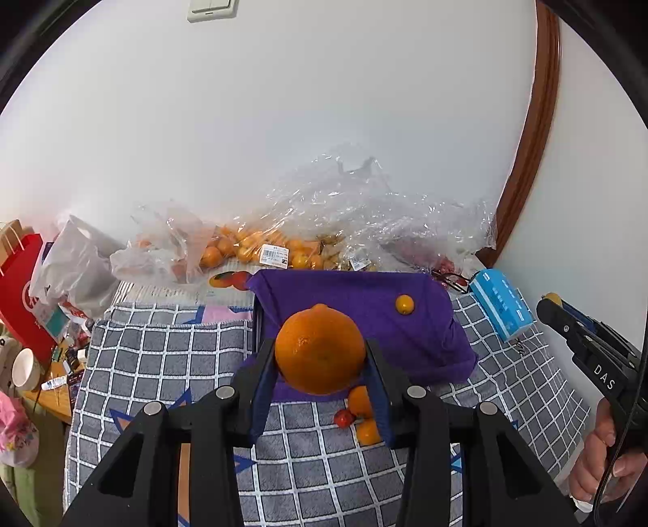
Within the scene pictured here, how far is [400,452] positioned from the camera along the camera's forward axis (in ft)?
0.81

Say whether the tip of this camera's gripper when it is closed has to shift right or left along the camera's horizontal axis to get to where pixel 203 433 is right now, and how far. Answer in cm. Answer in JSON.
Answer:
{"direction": "left", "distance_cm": 3.2}

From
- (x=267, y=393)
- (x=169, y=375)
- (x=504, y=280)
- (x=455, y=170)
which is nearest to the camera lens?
(x=267, y=393)

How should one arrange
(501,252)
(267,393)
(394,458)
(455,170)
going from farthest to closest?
(501,252) > (455,170) > (394,458) > (267,393)

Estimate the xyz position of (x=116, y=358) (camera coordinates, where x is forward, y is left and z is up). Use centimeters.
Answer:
(26.2, 29.9, -11.3)

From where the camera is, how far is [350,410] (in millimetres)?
266

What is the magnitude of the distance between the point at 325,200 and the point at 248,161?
0.17 m

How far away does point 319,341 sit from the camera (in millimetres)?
96

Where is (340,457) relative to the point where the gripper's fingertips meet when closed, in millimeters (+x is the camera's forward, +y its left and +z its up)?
(109, -24, -171)

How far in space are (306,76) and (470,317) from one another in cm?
55.3

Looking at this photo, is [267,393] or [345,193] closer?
[267,393]

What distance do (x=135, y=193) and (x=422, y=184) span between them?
642 mm

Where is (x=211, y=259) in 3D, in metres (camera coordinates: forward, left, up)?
(0.433, 0.201, 0.042)

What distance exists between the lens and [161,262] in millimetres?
307

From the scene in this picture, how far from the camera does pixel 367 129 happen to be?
1.368ft

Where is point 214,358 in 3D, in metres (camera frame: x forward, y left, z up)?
(0.311, 0.145, -0.105)

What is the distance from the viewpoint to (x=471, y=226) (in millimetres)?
513

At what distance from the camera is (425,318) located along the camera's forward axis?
0.42m

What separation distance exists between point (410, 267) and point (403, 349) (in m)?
0.19

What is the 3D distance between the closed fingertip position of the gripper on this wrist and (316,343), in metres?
0.04

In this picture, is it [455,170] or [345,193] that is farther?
[455,170]

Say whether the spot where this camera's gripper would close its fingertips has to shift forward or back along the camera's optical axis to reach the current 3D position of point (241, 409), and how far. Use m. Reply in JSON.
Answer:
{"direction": "back", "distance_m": 0.063}

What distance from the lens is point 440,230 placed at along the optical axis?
406 millimetres

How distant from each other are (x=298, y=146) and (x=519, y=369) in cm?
60.2

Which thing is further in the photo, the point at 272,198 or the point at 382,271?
the point at 382,271

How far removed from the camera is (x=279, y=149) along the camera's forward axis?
42.1 cm

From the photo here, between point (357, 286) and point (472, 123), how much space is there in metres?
0.48
